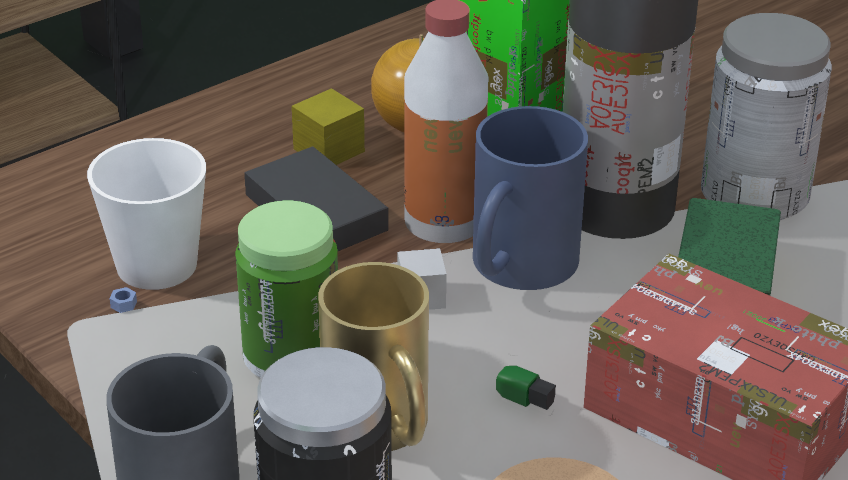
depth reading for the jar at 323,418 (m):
0.97
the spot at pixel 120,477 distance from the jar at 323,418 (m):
0.14
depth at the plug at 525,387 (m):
1.11
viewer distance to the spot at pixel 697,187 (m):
1.33
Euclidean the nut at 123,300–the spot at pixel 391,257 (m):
0.19
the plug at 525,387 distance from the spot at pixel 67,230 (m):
0.38
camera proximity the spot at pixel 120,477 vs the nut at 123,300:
spot at pixel 120,477
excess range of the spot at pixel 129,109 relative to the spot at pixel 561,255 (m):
1.50
